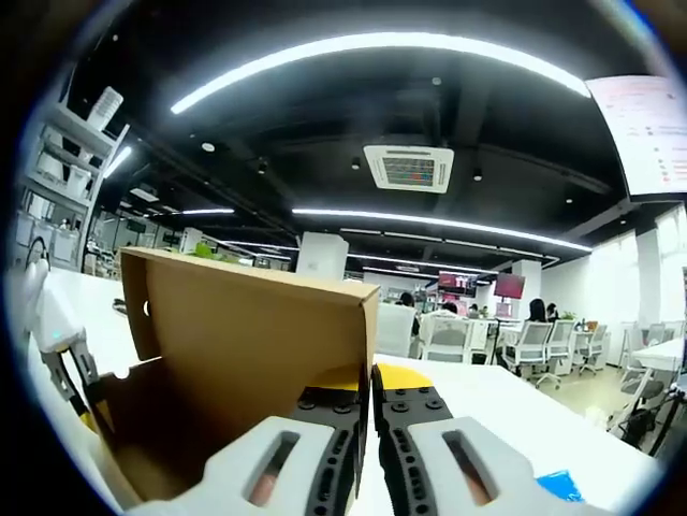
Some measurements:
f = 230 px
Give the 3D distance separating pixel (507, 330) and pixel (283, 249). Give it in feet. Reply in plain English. 15.4 feet
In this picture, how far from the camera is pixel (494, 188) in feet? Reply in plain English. About 8.6 feet from the camera.
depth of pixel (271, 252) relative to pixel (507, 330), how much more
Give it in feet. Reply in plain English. 7.1 feet behind.
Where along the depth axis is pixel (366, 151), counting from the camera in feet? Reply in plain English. About 7.3 feet.
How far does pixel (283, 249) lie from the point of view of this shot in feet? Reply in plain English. 16.3 feet.
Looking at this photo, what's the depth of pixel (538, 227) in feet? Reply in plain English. That's 10.6 feet.
